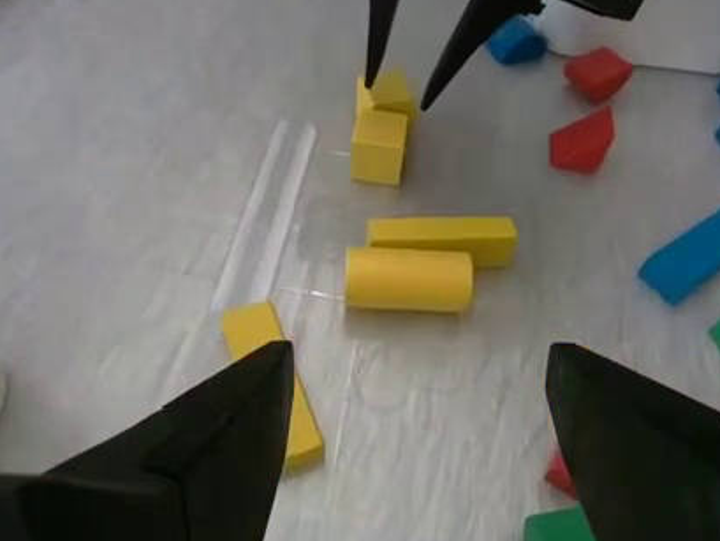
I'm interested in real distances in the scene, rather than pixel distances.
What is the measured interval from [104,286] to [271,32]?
0.802 feet

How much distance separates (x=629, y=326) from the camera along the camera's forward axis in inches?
11.46

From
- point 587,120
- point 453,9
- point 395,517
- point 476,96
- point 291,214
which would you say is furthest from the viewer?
point 453,9

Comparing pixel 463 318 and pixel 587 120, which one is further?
pixel 587 120

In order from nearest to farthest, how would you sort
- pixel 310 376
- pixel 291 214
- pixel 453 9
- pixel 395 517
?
pixel 395 517 → pixel 310 376 → pixel 291 214 → pixel 453 9

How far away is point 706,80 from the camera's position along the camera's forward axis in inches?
16.66

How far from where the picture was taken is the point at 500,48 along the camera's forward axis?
0.418m

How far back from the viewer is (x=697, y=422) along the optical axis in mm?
71

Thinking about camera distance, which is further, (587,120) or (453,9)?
(453,9)

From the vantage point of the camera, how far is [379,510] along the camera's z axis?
0.762ft

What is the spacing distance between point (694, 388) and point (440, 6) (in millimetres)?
347

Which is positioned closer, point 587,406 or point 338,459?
point 587,406

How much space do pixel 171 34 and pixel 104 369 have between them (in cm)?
27.4

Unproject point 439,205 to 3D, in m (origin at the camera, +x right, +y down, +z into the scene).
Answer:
(0.046, -0.038, 0.335)

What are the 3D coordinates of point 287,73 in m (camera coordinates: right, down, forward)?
(-0.051, -0.139, 0.403)

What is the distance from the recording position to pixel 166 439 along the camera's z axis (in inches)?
2.69

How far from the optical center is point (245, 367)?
94mm

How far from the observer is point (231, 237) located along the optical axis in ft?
1.024

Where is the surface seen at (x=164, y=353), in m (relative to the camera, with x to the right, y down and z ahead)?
(-0.093, 0.039, 0.269)

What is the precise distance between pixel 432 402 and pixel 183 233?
161 millimetres

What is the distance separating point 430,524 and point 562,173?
0.228 m

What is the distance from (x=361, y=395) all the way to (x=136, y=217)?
16.3 centimetres

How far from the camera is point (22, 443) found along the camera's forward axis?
0.240m
